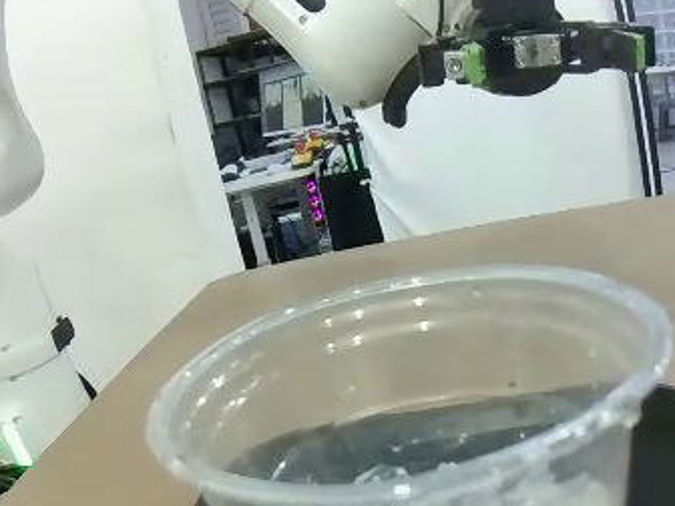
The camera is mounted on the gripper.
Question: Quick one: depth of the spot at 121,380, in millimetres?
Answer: 598 millimetres

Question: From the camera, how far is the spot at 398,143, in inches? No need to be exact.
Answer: 83 inches

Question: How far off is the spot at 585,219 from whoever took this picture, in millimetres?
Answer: 729 millimetres

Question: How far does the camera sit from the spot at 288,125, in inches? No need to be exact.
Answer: 129 inches

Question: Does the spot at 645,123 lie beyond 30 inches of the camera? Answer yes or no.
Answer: Yes

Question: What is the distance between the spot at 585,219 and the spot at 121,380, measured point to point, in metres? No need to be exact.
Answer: 0.49 metres

